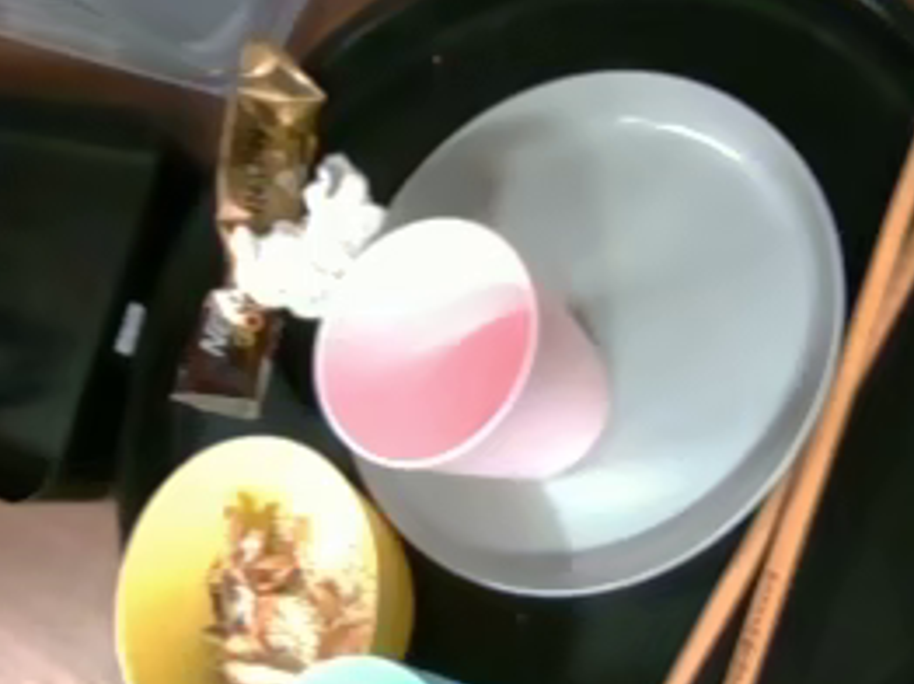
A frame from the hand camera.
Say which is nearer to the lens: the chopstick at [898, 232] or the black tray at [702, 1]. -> The chopstick.
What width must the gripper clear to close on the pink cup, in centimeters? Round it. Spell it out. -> Nine centimetres.
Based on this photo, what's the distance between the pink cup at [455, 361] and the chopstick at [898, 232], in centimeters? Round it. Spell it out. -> Fourteen centimetres.
